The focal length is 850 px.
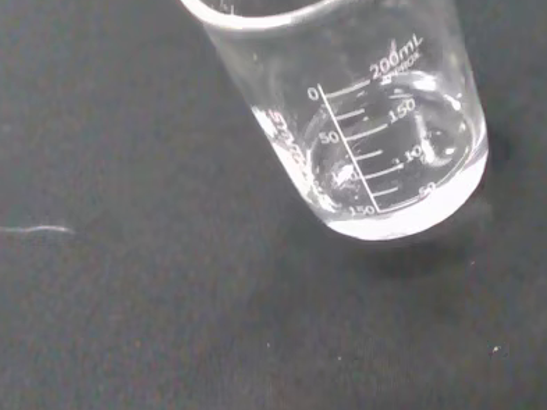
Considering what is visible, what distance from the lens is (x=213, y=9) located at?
0.768ft

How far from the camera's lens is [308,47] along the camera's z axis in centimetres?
20.9

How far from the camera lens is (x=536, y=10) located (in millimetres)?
305

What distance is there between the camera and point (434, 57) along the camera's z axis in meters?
0.229

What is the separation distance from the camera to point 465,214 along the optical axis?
0.265m

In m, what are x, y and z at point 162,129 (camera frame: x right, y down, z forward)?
(-0.044, -0.030, 0.341)

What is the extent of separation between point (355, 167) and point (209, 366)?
3.12 inches

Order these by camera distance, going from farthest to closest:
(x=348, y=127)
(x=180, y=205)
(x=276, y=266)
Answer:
(x=180, y=205), (x=276, y=266), (x=348, y=127)

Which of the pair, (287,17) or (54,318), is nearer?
(287,17)

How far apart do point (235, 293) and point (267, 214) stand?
0.032 metres

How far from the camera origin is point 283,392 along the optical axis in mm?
252

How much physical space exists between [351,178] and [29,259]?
14.3cm

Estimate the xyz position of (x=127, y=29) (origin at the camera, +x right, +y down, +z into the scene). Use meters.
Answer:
(-0.066, -0.079, 0.389)

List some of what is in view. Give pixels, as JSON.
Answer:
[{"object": "graduated beaker", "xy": [370, 102]}]

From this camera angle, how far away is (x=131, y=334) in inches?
11.26

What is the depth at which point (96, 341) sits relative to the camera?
11.42 inches

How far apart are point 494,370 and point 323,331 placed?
0.053 meters

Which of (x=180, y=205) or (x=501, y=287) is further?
(x=180, y=205)
